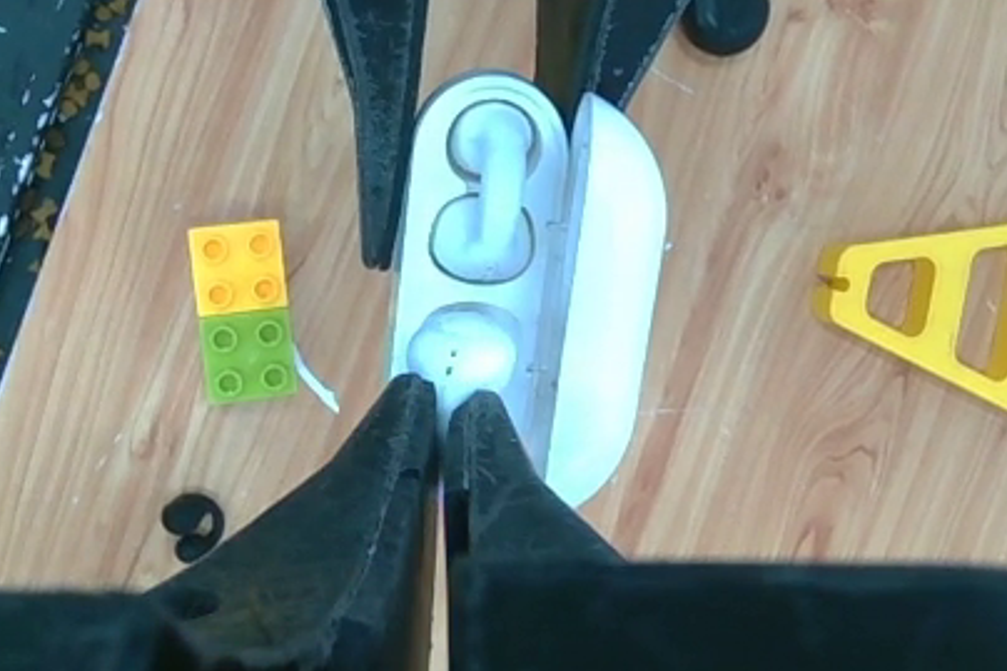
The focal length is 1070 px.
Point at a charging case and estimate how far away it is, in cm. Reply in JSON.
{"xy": [524, 293], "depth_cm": 16.5}
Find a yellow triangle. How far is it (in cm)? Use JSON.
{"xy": [921, 342], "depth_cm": 48.7}
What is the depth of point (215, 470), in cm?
42.2
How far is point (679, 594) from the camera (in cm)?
3.4
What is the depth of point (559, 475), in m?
0.156
